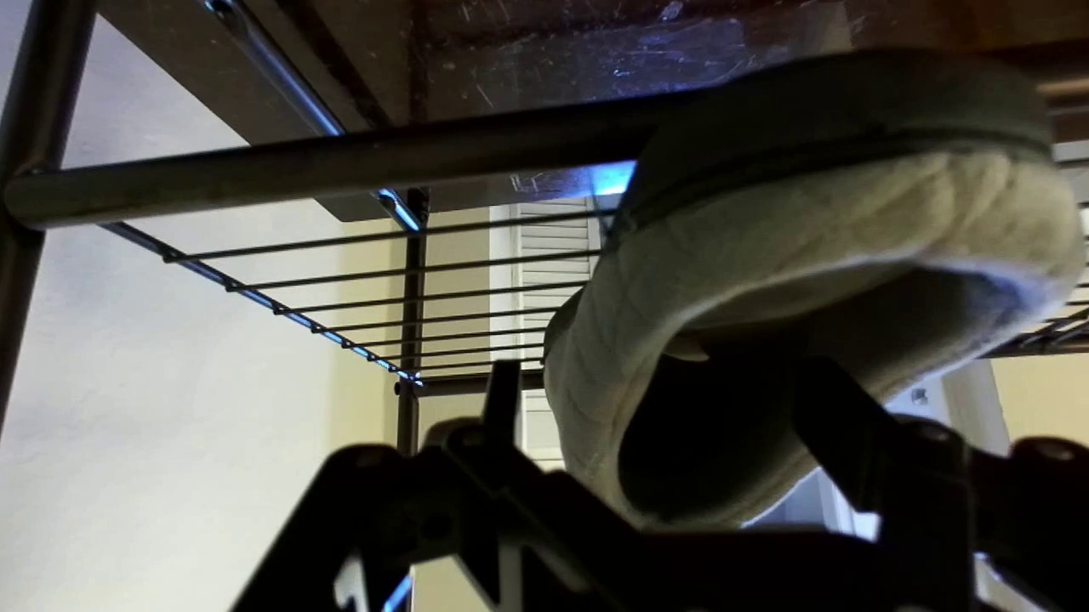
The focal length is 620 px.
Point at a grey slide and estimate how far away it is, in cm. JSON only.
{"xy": [848, 228], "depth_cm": 9.5}
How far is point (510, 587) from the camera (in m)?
0.101
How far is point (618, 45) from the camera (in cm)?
32.4
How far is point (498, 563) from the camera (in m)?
0.103
